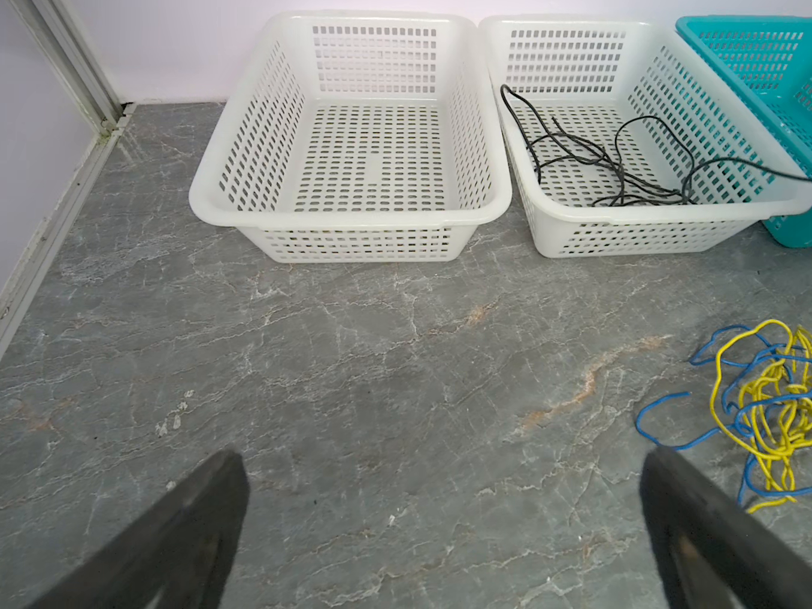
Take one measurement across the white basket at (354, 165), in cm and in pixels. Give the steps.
Actual size ≈ 26.5 cm
Edge pixels: (212, 137), (500, 137)
Size in pixels = 500 - 212 = 288 px
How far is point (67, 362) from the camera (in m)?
0.347
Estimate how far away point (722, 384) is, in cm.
35.9
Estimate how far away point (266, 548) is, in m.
0.276
